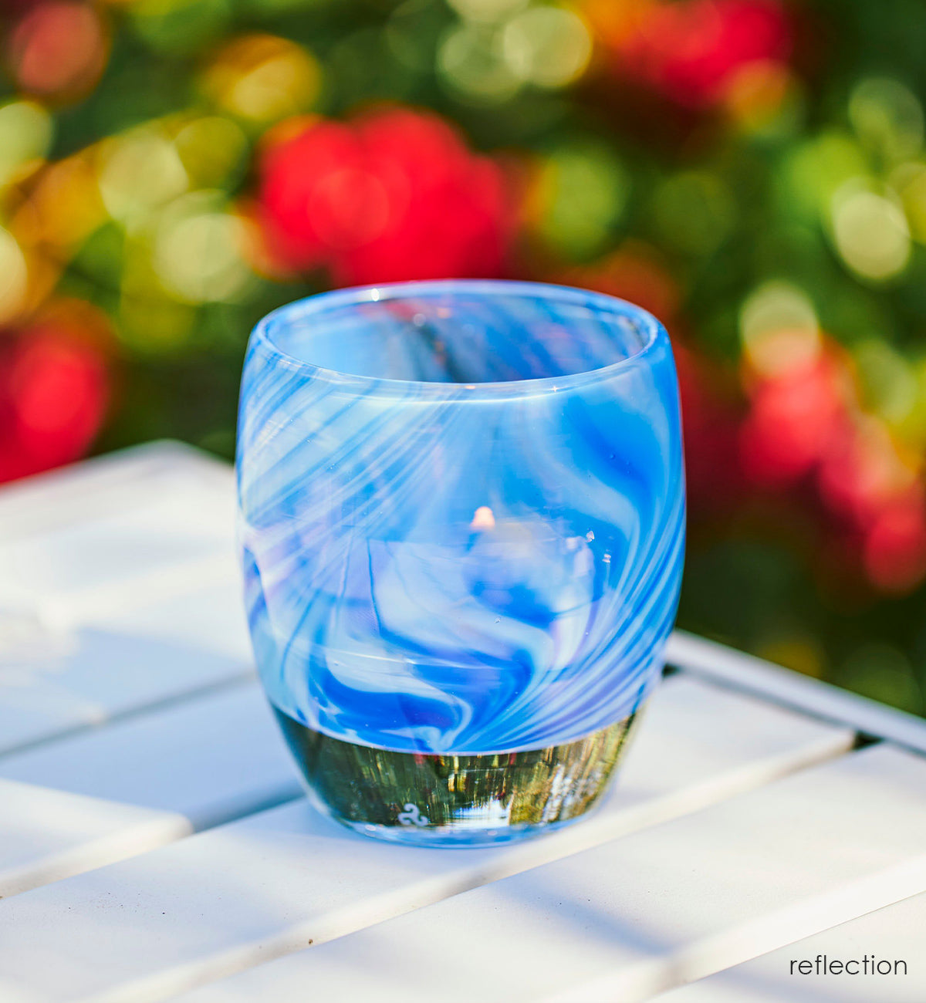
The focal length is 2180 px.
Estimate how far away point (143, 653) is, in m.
0.501
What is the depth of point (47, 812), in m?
0.425
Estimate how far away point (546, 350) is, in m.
0.447
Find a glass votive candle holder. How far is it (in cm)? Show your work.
Pixel: (458, 545)
Edges: (454, 842), (467, 281)
Apparent span = √((467 - 454)² + (842 - 281)²) = 561 px
Actual span ≈ 10.1 cm
Distance = focal length · actual span / apparent span = 2180 · 10.1 / 561 = 39.2 cm
